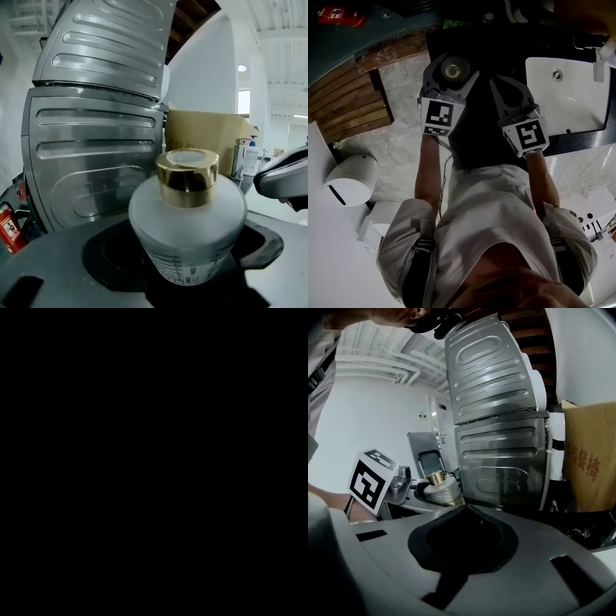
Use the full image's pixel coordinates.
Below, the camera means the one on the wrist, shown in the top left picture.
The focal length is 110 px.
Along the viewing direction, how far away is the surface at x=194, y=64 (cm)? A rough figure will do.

113

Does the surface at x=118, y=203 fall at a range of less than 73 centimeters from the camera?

yes

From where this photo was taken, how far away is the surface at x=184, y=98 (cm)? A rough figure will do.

129

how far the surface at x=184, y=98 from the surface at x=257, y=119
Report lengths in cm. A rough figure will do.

115

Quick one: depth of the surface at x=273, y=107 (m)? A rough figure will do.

2.64

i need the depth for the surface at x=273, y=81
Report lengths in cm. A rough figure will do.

143

